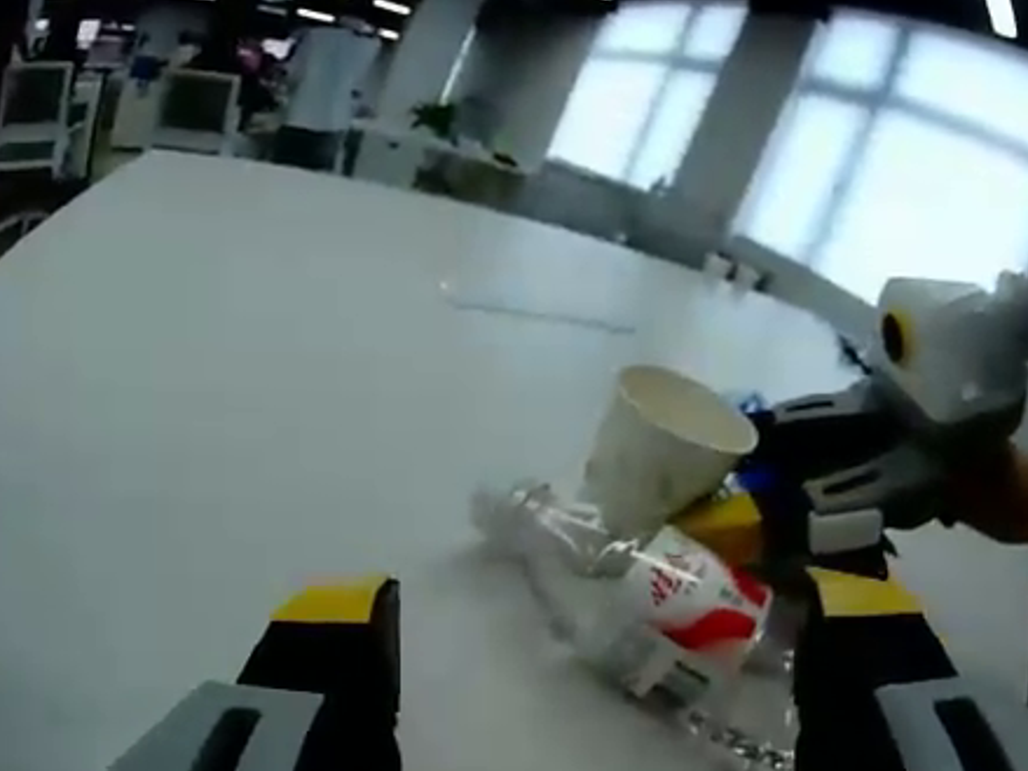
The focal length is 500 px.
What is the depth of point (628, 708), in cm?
15.3
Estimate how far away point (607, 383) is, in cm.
42.5
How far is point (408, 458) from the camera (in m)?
0.237
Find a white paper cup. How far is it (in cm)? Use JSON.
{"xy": [668, 439], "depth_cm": 18.7}
